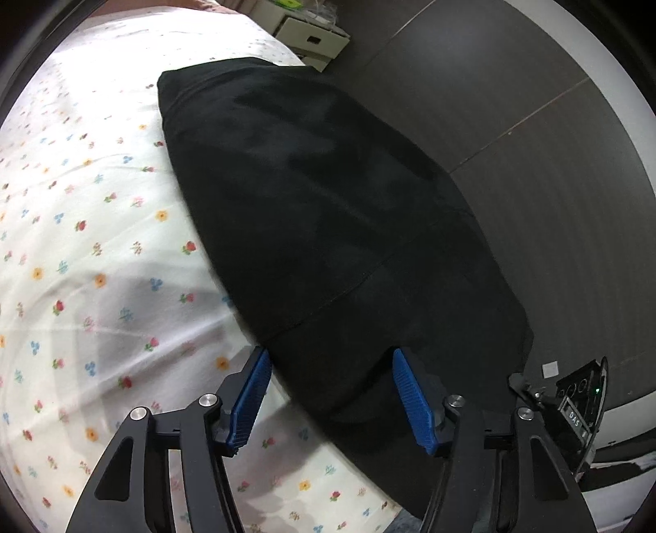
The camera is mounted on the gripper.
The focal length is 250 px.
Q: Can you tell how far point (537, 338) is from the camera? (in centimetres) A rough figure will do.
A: 83 centimetres
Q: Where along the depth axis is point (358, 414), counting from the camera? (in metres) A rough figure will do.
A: 0.12 metres
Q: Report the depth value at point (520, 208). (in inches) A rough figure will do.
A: 29 inches
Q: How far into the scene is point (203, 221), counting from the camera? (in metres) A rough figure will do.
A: 0.13 metres
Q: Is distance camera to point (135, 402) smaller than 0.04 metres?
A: no
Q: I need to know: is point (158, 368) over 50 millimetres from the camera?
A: yes
